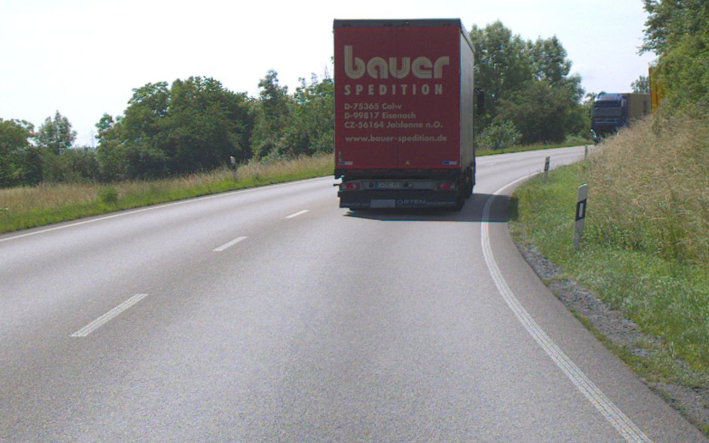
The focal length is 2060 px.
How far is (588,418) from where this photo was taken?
11.6 meters

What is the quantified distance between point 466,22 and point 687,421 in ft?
96.6

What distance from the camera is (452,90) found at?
40382mm

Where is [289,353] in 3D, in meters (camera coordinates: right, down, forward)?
(-0.46, 0.94, 14.68)

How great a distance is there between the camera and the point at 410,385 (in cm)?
1291

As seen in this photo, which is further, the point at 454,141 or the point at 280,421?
the point at 454,141

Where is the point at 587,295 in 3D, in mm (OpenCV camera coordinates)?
(2335, 730, 20750)

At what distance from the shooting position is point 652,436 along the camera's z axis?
10.8m

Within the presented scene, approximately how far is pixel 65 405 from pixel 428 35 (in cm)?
2901

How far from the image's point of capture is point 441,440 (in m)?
10.7

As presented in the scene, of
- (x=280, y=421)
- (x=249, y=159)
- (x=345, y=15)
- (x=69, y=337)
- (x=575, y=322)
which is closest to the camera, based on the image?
(x=280, y=421)

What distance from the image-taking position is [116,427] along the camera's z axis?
10.9 m

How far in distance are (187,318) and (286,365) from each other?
3743 mm

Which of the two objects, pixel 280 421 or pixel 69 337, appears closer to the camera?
pixel 280 421

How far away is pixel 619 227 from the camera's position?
27.0m

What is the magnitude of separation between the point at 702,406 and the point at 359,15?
28.6 meters

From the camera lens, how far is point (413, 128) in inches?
1594

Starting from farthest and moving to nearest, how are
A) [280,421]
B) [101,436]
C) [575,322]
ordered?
1. [575,322]
2. [280,421]
3. [101,436]

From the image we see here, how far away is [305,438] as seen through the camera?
1060 cm

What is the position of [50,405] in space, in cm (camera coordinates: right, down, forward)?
(-175, 106, 1189)

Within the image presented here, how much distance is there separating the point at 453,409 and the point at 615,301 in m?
8.24

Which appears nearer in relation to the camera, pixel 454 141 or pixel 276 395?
pixel 276 395

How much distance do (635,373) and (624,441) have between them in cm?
312
